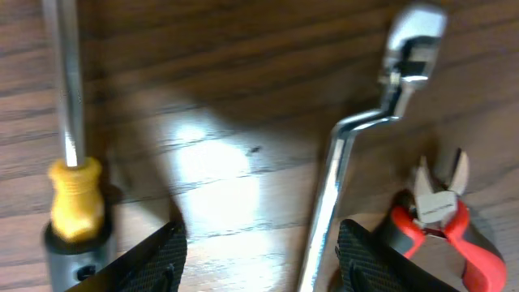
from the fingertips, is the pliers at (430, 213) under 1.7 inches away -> no
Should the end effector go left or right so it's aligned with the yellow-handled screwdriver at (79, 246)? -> That's left.
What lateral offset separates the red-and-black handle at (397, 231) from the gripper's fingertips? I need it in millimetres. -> About 51 millimetres to the right.
